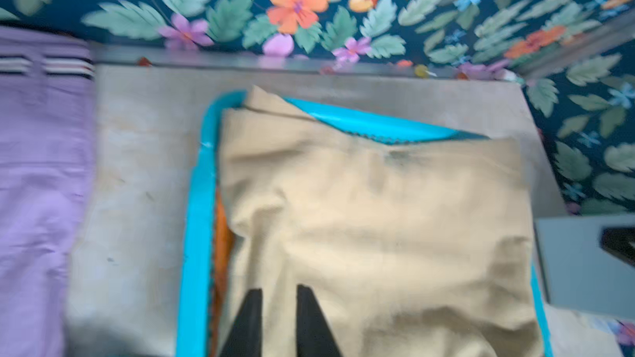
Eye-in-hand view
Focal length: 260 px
[request] By how much should the gripper move forward to bring its tips level with the teal basket located at (x=390, y=130)? (in m)
[reply] 0.178 meters
[request] The teal basket located at (x=390, y=130), left of the hand or right of it?
[reply] right
